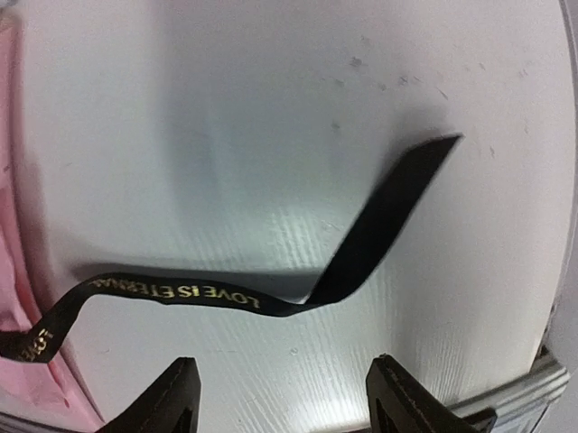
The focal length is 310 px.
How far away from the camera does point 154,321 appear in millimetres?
195

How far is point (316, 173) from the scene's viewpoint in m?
0.156

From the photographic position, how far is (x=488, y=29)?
0.123 meters

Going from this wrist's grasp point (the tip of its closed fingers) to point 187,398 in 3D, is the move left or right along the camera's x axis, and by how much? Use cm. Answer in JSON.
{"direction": "left", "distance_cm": 2.8}

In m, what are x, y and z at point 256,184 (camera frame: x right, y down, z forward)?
(-0.013, -0.017, 0.159)

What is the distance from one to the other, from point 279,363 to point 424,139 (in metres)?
0.175

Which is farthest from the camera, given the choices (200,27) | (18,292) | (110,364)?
(110,364)

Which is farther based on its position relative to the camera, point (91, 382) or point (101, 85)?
point (91, 382)

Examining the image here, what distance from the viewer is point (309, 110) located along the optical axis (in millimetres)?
145

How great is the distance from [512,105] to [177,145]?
0.621 ft

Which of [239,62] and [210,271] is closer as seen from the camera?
[239,62]

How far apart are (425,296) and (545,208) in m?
0.106

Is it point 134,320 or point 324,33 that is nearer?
point 324,33

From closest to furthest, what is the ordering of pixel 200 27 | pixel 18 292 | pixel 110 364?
pixel 200 27, pixel 18 292, pixel 110 364

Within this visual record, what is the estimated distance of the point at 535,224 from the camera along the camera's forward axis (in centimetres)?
16.4

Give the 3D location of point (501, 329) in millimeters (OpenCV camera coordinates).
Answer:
(178, 91, 198)

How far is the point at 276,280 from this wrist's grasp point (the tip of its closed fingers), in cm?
8.7

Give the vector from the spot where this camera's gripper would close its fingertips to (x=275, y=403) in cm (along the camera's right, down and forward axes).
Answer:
(-0.8, 10.3, 13.2)

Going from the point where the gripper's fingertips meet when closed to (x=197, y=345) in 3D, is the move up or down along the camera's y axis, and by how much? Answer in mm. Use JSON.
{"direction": "down", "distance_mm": 40}

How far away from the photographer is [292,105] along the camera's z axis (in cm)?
14.4

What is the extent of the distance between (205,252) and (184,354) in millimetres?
92

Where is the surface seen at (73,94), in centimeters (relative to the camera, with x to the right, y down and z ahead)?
(-11.8, -7.0, 14.0)

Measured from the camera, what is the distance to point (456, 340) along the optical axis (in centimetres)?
20.0

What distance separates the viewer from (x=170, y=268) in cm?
17.8

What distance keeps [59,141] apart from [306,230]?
0.515 ft

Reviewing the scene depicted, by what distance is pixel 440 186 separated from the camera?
6.18 inches

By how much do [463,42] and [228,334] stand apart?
0.226 meters
